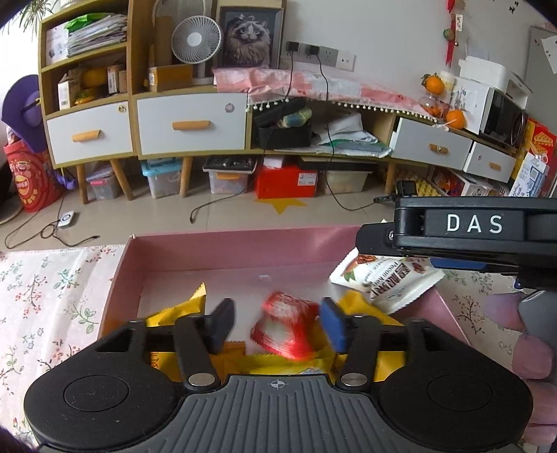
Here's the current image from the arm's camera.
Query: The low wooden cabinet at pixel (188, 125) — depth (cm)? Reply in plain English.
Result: Measured from the camera, the low wooden cabinet at pixel (188, 125) is 74.9 centimeters away.
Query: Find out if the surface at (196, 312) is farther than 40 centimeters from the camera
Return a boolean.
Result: False
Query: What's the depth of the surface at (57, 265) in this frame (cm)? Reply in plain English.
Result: The distance from the camera to the surface at (57, 265) is 22.2 centimeters.
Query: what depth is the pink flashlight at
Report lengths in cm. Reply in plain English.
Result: There isn't a pink flashlight in this view.
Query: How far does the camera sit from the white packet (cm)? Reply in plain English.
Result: The white packet sits 19.3 centimeters from the camera.
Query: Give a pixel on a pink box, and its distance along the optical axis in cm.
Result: (244, 240), 23.3 centimeters
